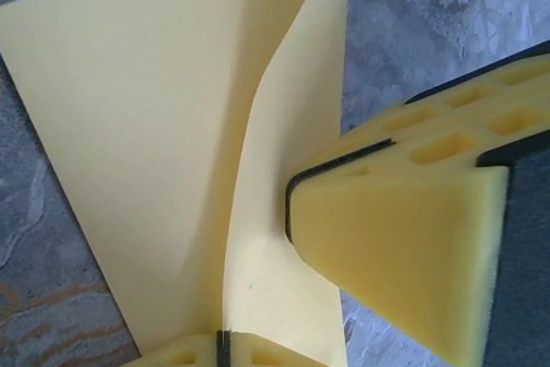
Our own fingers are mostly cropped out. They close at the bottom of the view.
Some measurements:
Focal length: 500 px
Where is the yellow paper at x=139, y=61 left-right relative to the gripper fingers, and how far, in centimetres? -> left 1.3 centimetres
